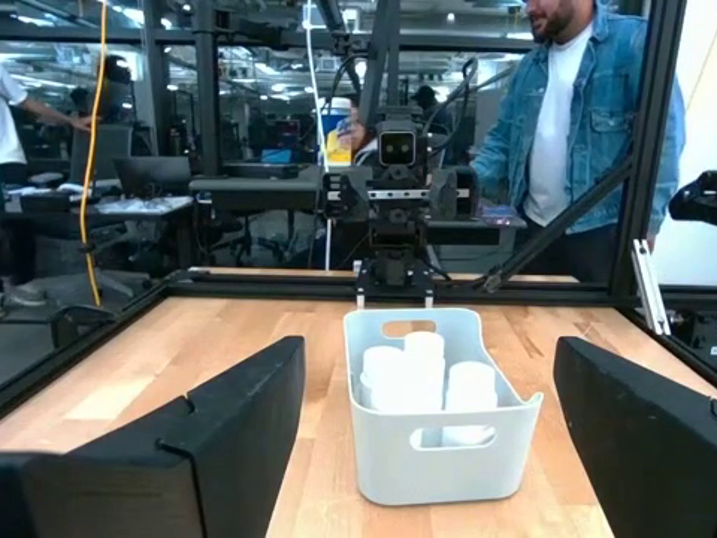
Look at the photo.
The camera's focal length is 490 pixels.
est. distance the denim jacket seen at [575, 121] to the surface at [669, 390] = 1.02 m
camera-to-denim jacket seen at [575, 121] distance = 0.95 m
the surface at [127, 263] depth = 2.95 m
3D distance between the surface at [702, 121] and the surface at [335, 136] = 2.61 m
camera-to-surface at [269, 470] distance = 0.08 m
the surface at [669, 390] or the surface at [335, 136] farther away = the surface at [335, 136]
